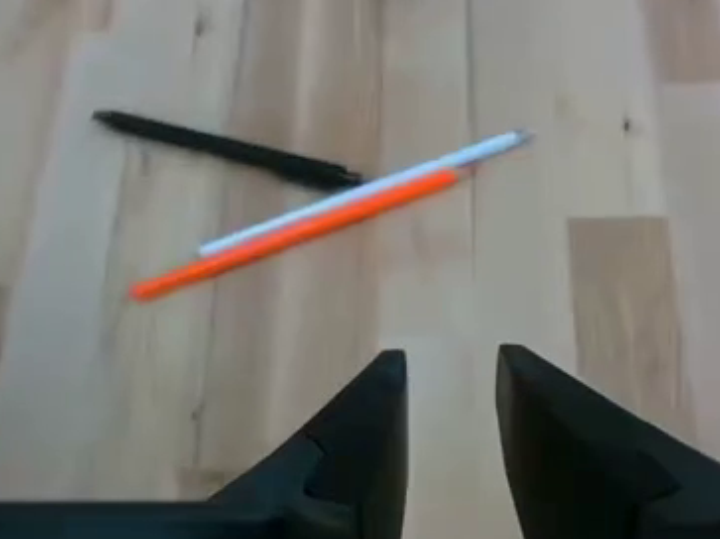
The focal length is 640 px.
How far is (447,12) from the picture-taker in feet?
1.132

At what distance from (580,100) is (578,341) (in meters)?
0.125

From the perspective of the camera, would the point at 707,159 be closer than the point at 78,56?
Yes

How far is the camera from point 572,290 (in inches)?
11.30

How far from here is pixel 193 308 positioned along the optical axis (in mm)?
304

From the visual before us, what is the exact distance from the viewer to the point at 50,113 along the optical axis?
1.146ft

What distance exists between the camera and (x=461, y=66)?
33.3 centimetres

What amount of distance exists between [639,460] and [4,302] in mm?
319

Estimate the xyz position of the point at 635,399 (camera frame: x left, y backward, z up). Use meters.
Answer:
(-0.118, -0.268, -0.055)

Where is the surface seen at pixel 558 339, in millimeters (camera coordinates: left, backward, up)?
(-88, -280, -31)

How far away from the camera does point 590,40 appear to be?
1.083ft

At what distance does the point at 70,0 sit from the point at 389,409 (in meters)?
0.382

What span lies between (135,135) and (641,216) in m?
0.256

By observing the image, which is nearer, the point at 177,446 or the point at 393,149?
the point at 177,446

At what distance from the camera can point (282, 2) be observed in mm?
359

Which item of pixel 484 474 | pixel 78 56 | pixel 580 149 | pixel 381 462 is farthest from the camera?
pixel 78 56

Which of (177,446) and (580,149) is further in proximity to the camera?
(580,149)

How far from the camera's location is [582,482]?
0.069 meters

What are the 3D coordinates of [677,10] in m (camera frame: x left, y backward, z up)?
(-0.169, -0.331, 0.138)

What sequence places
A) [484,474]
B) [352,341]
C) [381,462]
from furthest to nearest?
[352,341]
[484,474]
[381,462]

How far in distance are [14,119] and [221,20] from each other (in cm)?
12.3

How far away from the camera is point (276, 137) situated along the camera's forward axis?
33.0cm

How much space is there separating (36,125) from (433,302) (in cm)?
23.2
